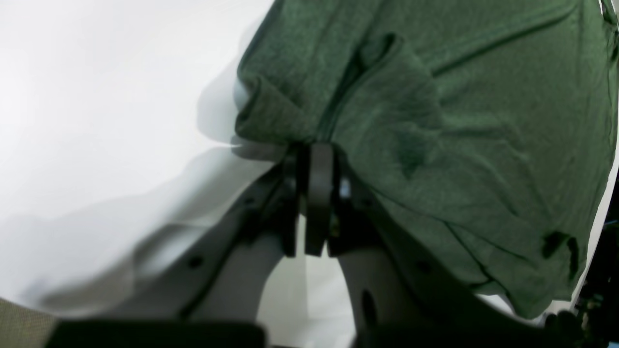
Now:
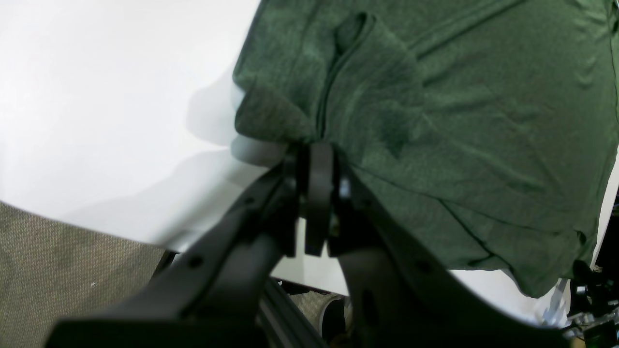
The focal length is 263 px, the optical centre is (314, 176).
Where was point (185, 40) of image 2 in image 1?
[183, 97]
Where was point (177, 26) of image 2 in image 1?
[175, 82]
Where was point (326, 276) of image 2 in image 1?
[328, 332]
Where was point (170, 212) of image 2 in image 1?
hidden
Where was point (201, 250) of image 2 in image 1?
on the gripper
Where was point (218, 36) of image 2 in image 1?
[220, 90]
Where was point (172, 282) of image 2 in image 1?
on the gripper
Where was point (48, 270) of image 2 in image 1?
hidden
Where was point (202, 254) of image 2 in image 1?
on the gripper
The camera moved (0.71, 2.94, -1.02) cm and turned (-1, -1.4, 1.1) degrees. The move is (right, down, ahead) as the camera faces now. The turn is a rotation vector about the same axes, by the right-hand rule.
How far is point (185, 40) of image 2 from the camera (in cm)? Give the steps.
Match in image 1: (183, 97)
Lens distortion: small
With the camera's turn undone = (183, 97) rotated by (1, 1.4, -1.1) degrees = (189, 95)
Shift in y = 95 - 40 = 55 px
Pixels from centre = 95 - 176 = -81 px
Depth = (focal length * move down - pixels from centre * move ahead) / shift = (263 * 2.94 - (-81) * (-1.02)) / 55 = (773.22 - 82.62) / 55 = 690.6 / 55 = 12.6 cm
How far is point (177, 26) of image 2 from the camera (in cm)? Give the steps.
Match in image 1: (175, 82)
Lens distortion: small
With the camera's turn undone = (175, 82) rotated by (1, 1.4, -1.1) degrees = (180, 81)
Shift in y = 81 - 26 = 55 px
Pixels from centre = 81 - 176 = -95 px
Depth = (focal length * move down - pixels from centre * move ahead) / shift = (263 * 2.94 - (-95) * (-1.02)) / 55 = (773.22 - 96.9) / 55 = 676.32 / 55 = 12.3 cm
